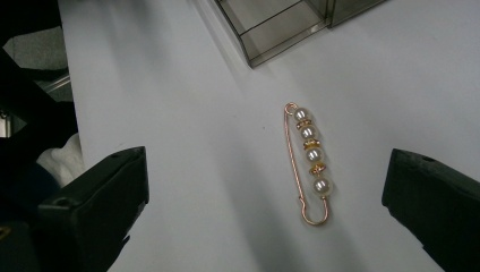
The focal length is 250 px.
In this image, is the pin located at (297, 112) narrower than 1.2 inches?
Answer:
yes
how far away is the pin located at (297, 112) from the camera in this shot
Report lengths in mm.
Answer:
157 millimeters
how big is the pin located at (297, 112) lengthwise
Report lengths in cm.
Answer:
7.3 centimeters
